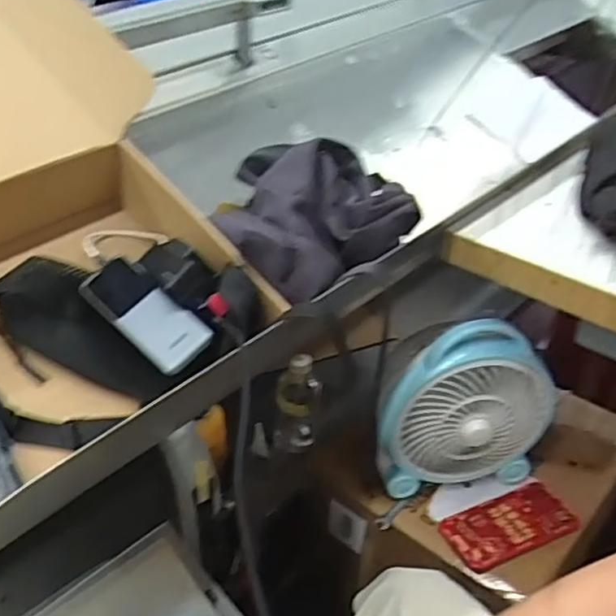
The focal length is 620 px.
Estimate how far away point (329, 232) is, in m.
0.593
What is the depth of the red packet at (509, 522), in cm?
77.5
